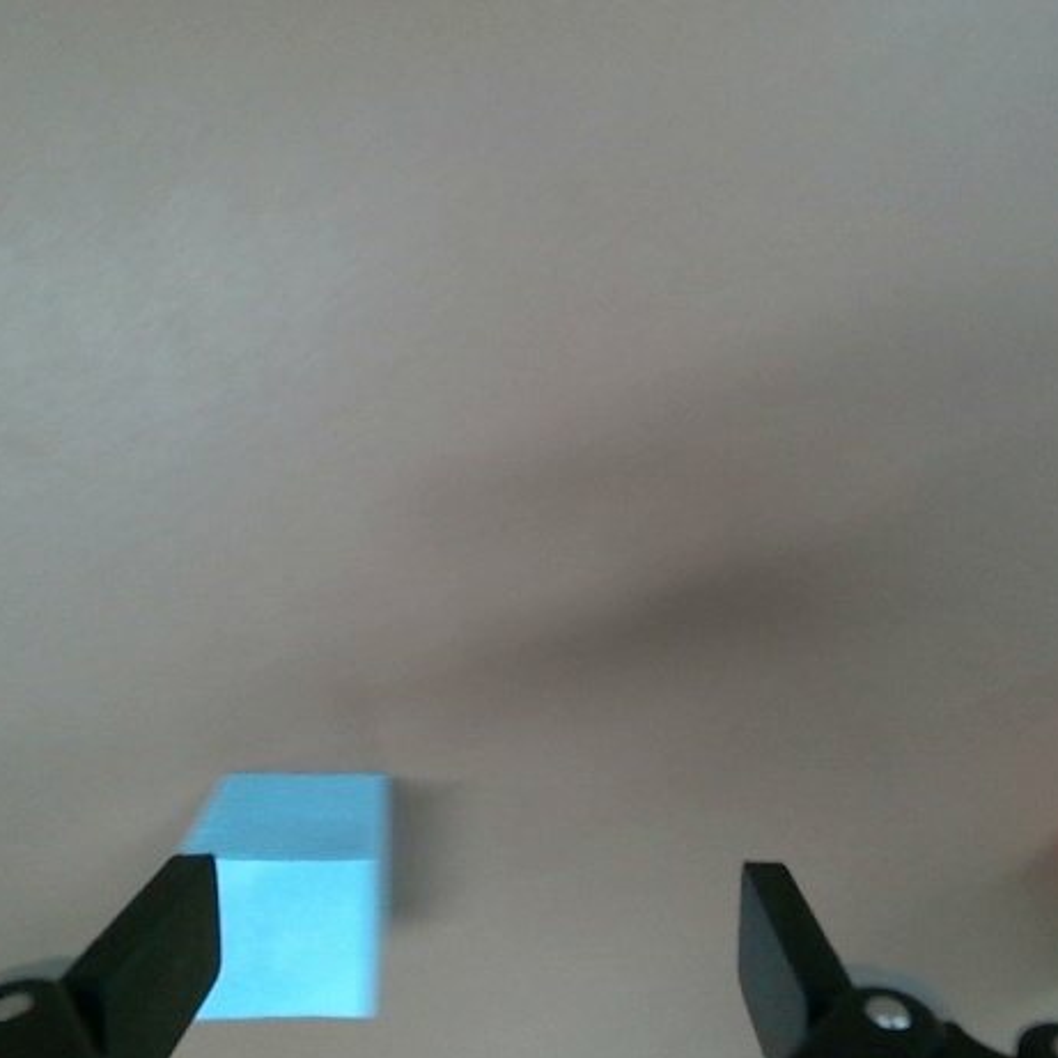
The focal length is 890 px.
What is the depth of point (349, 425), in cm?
31.4
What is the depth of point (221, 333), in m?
0.304
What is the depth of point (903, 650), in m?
0.351
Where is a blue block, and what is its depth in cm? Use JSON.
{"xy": [297, 838], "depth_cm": 28.9}
